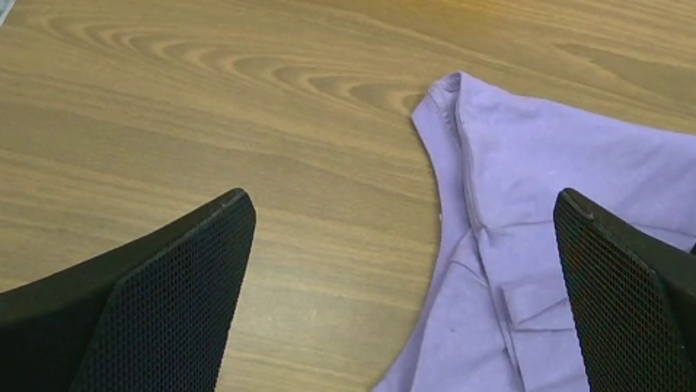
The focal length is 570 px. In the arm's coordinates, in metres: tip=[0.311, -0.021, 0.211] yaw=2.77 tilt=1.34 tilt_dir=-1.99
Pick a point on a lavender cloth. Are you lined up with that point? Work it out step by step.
Lavender cloth: at (484, 391)
Going straight down, the gripper lands at: (346, 316)
Offset right in the image ≈ 0.076 m
Offset up in the image ≈ -0.039 m
Image right, in the arm's axes = (cos(yaw), sin(yaw)) = (cos(2.77), sin(2.77)) = (-0.932, 0.363)
Image up, in the arm's axes = (-sin(yaw), cos(yaw)) = (-0.363, -0.932)
Move = offset right · image right + offset up · image up = 0.076 · (-0.932, 0.363) + (-0.039) · (-0.363, -0.932) = (-0.057, 0.064) m
New position = tip + move = (0.311, -0.021) + (-0.057, 0.064) = (0.254, 0.043) m
Length of the move = √((-0.057)² + 0.064²) = 0.086 m
Lined up (within 0.02 m)? 0.086 ≥ 0.02, so no
